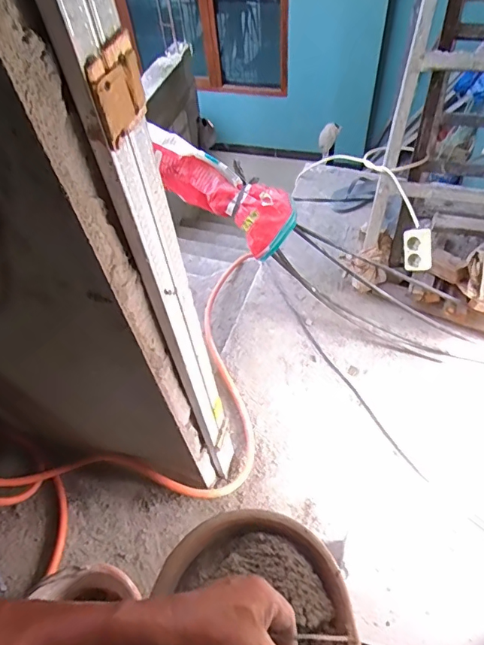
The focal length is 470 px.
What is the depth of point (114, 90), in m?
0.406
